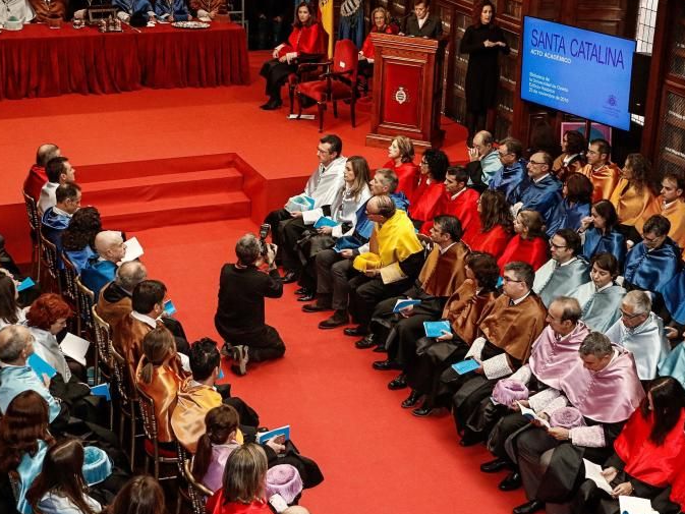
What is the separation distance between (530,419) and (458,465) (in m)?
0.82

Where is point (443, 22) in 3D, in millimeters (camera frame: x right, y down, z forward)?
(1321, -3073, 14251)

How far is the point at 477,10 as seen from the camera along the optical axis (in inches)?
500

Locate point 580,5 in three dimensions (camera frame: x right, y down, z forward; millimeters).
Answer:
(2554, -2696, 11583)

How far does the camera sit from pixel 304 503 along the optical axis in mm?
7493

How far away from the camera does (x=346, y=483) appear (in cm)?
770

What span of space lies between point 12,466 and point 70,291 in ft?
10.9

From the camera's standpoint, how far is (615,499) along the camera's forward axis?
21.7 ft

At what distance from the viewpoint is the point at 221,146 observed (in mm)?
12974

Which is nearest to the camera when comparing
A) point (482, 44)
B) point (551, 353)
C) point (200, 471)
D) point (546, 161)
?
point (200, 471)

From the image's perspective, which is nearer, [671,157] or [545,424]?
[545,424]

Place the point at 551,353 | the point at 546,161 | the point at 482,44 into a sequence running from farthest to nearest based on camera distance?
the point at 482,44, the point at 546,161, the point at 551,353

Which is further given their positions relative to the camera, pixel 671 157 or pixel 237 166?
pixel 237 166

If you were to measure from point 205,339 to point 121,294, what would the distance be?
3.04 ft

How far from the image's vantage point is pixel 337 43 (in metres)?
13.6

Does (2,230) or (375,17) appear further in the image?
(375,17)

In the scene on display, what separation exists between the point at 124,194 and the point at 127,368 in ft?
16.3

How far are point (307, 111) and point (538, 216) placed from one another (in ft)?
19.8

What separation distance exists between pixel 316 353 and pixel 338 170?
2.21m

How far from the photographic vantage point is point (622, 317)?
749 centimetres

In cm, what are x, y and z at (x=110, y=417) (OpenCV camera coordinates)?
(-167, 116, 801)

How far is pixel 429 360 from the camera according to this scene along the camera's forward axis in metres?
8.39

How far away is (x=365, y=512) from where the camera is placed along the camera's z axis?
24.3 ft
